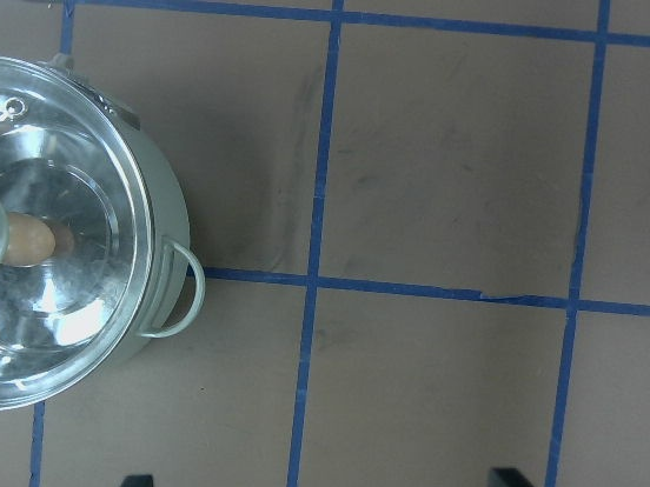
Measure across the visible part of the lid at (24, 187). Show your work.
Real span ~ 22.9 cm
Opposite edges: (24, 62), (24, 404)
Apparent span = 404 - 62 = 342 px
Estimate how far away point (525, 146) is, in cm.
48.2
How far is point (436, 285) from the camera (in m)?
0.49
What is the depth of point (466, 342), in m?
0.49
